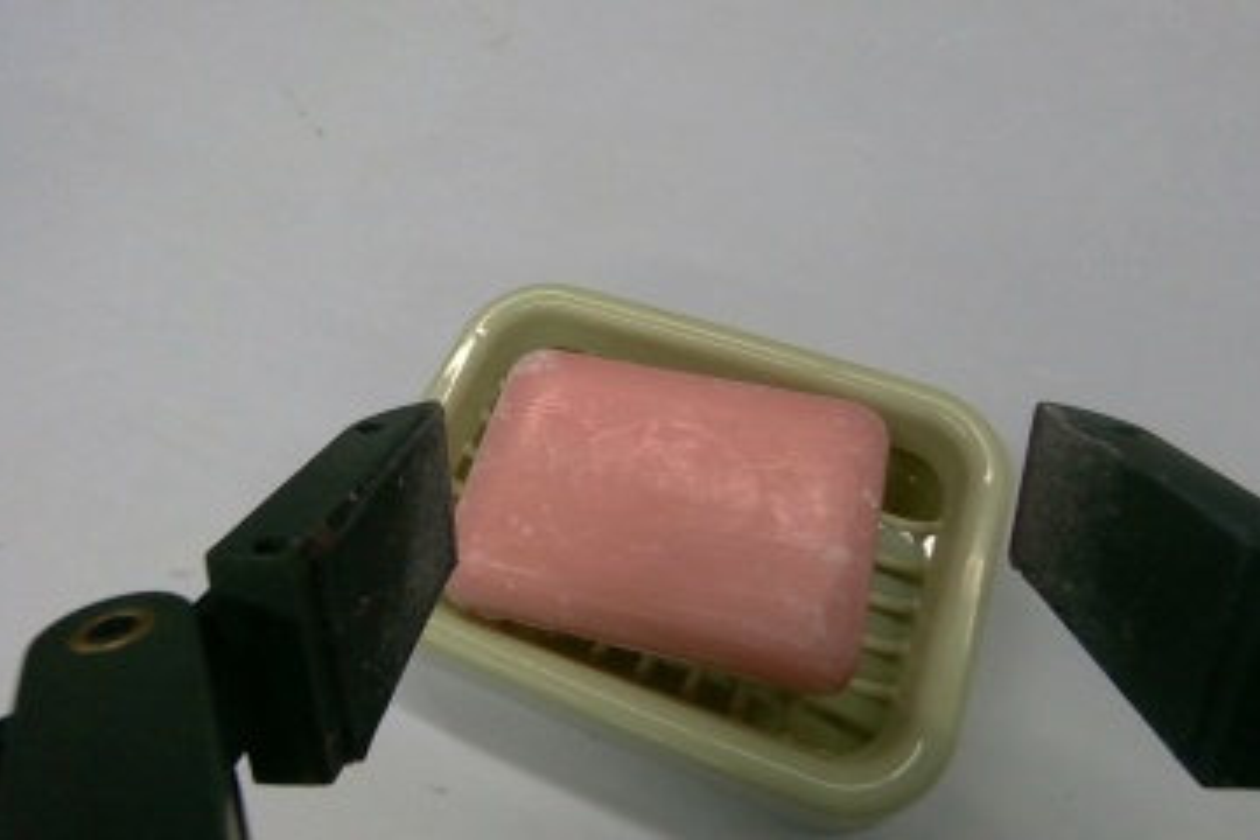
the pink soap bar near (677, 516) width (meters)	0.05
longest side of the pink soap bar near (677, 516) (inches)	3
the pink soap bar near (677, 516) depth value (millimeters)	135
